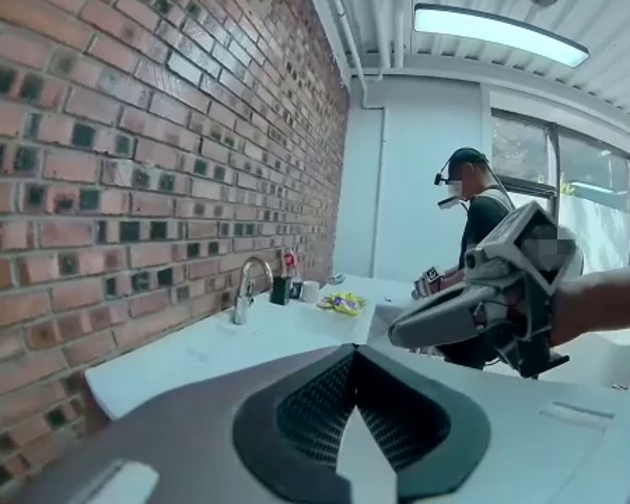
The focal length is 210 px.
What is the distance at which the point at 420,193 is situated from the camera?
5.706 feet

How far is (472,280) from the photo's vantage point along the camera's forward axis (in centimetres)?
17.6

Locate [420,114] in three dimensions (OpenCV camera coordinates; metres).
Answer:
(0.971, -1.347, 1.641)

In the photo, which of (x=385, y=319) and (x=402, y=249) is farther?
(x=402, y=249)

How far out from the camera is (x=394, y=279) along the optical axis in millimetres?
1911

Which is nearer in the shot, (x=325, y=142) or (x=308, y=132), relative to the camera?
(x=308, y=132)

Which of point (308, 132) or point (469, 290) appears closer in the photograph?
point (469, 290)

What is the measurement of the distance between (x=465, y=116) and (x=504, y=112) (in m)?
0.640

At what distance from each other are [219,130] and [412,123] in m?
1.833

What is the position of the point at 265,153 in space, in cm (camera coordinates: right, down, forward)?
(-22.0, -41.5, 85.6)

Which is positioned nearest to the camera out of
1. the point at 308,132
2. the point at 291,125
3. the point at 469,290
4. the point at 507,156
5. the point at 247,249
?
the point at 469,290

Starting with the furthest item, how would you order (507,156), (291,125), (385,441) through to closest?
(507,156)
(291,125)
(385,441)

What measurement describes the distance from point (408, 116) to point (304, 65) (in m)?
1.236

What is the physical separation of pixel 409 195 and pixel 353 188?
540mm

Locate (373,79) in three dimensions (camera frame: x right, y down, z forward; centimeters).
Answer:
(47.4, -160.8, 156.7)

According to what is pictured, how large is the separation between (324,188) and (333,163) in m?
0.296

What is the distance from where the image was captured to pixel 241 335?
27.75 inches

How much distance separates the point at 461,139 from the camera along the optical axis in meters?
1.537

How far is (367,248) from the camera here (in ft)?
6.484

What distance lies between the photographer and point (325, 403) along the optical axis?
8.1cm

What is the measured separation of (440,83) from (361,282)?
2.123m

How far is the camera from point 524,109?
4.252 feet

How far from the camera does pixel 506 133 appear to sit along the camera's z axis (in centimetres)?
150.3
